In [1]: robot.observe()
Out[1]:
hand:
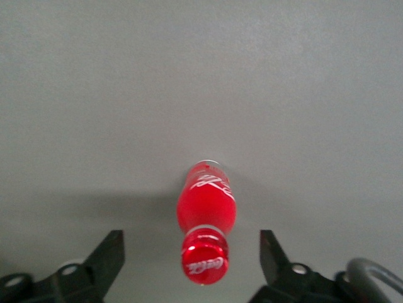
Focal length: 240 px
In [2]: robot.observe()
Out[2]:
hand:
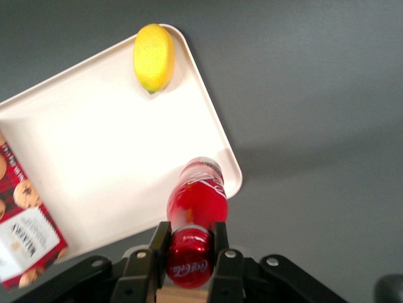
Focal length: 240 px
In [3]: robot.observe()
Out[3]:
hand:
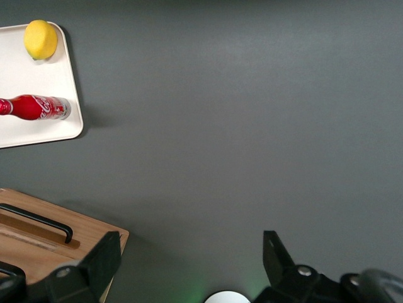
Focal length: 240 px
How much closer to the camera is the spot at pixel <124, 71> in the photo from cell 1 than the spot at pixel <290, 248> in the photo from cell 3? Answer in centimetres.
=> 35.3cm.
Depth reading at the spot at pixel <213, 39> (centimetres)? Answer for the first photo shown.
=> Approximately 29.1cm.
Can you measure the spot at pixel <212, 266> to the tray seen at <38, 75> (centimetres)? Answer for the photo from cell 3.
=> Approximately 64.5cm.
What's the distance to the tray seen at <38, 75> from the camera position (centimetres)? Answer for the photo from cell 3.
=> Approximately 56.7cm.
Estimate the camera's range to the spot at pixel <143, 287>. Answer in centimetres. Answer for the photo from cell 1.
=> Approximately 33.3cm.
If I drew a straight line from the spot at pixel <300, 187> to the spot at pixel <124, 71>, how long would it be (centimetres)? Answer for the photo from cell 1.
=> Approximately 26.9cm.
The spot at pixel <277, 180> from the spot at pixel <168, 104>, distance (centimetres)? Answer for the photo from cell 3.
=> Approximately 33.1cm.
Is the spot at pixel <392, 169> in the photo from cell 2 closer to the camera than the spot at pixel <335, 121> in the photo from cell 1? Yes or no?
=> No.
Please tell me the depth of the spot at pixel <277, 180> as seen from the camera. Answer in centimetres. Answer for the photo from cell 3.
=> Approximately 61.9cm.
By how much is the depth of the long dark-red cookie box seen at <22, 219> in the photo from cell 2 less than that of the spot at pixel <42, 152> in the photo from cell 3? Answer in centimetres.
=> 25.1cm.
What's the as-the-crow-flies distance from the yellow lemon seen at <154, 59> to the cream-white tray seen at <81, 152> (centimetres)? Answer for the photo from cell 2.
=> Approximately 18.3cm.
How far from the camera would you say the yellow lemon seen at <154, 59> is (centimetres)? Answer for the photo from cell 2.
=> Approximately 29.3cm.
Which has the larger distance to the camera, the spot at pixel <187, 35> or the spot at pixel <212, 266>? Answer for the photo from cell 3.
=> The spot at pixel <212, 266>.
